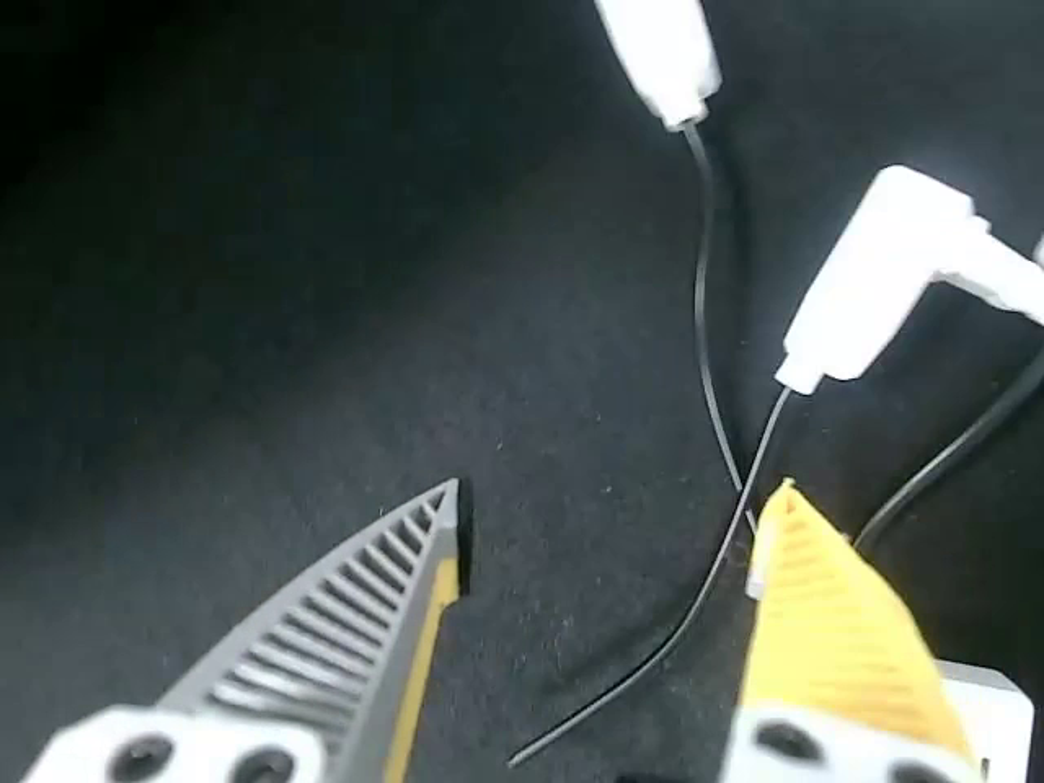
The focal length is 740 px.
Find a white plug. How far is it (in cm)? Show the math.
Position in the image: (661, 39)
Edge pixels: (626, 68), (708, 37)
Span in pixels = √((708 − 626)² + (68 − 37)²) = 88 px
Actual span ≈ 2.1 cm
Distance = focal length × actual span / span in pixels = 740 × 2.1 / 88 = 17.7 cm
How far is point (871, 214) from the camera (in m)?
0.173
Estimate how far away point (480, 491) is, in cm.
22.0
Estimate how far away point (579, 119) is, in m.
0.210
